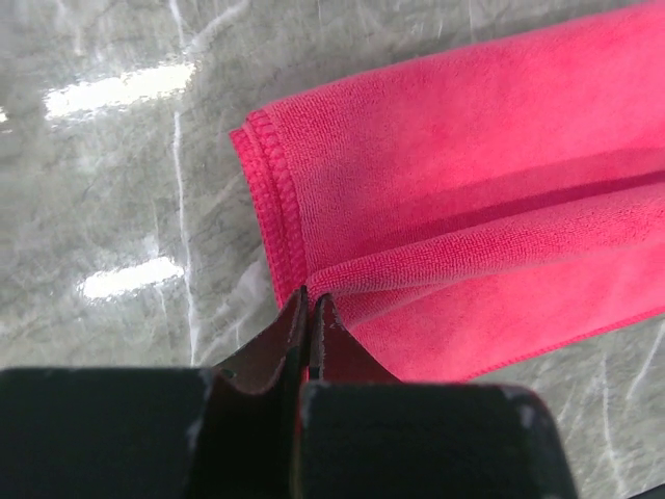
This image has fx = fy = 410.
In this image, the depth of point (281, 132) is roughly 0.14 m.
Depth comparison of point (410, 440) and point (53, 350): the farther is point (53, 350).
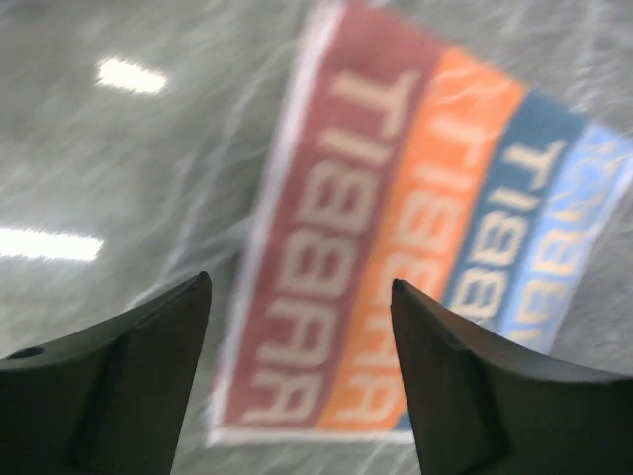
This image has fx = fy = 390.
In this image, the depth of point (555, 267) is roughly 0.29 m.
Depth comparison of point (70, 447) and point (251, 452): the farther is point (251, 452).
